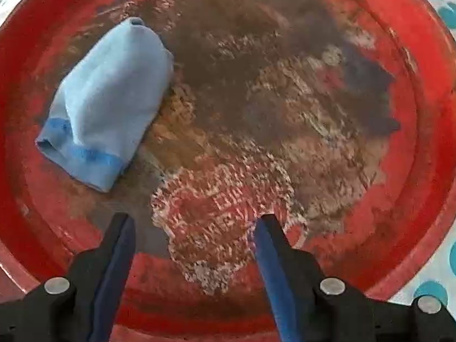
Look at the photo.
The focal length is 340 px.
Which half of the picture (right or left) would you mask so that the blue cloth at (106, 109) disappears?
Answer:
left
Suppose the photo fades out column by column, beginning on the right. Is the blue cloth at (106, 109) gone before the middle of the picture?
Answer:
no
